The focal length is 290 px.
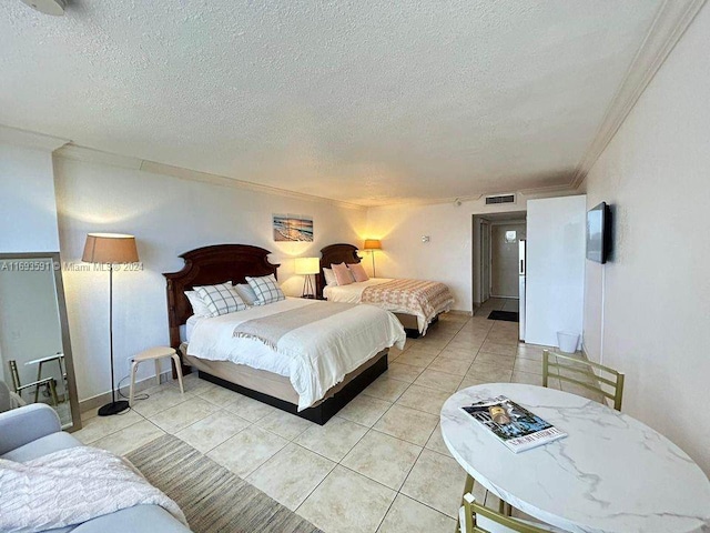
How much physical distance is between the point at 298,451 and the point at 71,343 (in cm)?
234

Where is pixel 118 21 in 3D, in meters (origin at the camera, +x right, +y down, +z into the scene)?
(-1.00, -1.03, 1.23)

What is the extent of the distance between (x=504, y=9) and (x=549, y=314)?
13.4 feet

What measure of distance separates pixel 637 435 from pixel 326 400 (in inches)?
78.5

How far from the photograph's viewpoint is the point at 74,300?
271 cm

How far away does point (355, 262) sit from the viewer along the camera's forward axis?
21.8 feet

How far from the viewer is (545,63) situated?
5.25 feet

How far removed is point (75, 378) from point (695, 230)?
4.44 meters

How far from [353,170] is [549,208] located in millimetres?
2795

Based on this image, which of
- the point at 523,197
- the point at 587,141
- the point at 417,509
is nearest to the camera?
the point at 417,509

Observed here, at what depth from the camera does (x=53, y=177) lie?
2549mm

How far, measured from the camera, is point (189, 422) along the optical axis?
257 cm

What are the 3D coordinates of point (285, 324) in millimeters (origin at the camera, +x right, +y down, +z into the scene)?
(-658, 553, 2777)

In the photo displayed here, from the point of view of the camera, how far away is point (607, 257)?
257 centimetres

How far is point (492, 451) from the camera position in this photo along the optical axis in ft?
3.50

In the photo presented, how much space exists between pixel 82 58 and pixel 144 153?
1620mm

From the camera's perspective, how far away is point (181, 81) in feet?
5.51

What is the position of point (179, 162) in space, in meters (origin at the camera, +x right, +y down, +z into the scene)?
(-1.93, -1.14, 3.22)

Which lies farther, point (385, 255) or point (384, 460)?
point (385, 255)

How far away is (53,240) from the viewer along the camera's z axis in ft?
8.20

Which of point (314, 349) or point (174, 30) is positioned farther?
point (314, 349)

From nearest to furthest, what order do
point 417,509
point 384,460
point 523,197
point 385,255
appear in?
point 417,509 → point 384,460 → point 523,197 → point 385,255

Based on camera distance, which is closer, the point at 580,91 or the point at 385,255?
the point at 580,91
